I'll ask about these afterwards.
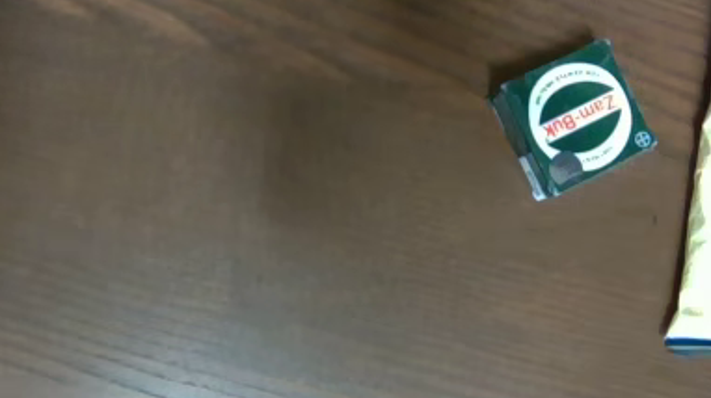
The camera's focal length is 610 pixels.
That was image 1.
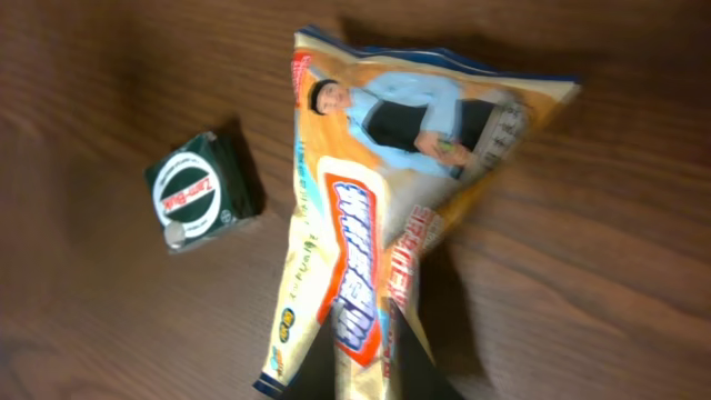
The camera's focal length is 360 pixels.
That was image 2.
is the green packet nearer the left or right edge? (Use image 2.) left
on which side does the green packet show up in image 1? right
